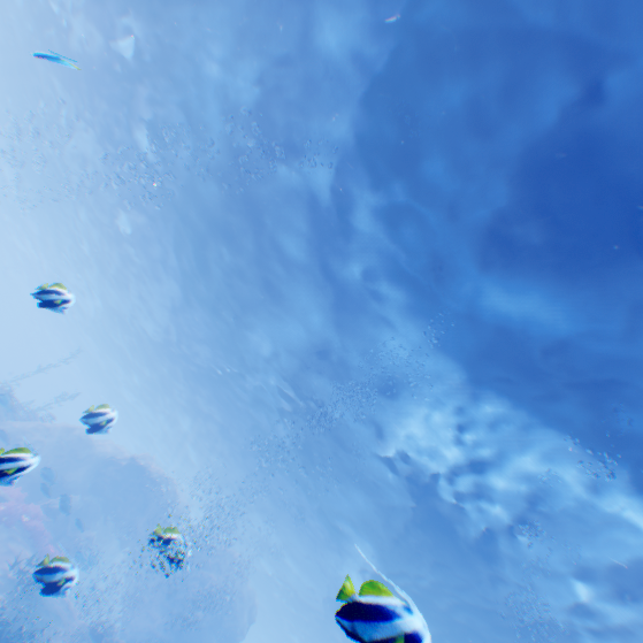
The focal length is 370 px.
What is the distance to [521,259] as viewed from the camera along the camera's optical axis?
8.42 meters

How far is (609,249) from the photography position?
7248 mm

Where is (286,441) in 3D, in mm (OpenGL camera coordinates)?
(-1831, -6485, -19619)

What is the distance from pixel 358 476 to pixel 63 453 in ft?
55.5

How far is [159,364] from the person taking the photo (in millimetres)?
29230

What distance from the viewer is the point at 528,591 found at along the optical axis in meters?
11.9

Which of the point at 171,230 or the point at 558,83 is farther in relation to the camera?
the point at 171,230

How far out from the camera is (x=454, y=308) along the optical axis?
32.9 feet

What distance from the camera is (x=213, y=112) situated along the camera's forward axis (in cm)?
1382

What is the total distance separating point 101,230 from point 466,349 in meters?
26.2

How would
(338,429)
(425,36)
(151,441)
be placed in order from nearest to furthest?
(425,36), (338,429), (151,441)

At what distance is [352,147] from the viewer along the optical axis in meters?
10.4

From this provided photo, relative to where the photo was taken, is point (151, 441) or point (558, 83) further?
point (151, 441)

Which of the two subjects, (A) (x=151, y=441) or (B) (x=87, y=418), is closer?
(B) (x=87, y=418)

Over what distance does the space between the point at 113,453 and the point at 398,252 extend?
76.7ft

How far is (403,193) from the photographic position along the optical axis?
9.86 m

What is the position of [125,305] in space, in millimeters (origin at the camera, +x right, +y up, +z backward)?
(-15164, 1176, -29159)

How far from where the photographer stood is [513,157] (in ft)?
25.7

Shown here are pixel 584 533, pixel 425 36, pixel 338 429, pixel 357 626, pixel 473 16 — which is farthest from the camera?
pixel 338 429

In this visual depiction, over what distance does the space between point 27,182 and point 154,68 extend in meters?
27.9

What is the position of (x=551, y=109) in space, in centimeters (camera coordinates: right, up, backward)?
(443, 405, -713)

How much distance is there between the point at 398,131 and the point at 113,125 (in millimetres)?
16800

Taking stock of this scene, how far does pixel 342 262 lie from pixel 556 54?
7.12m
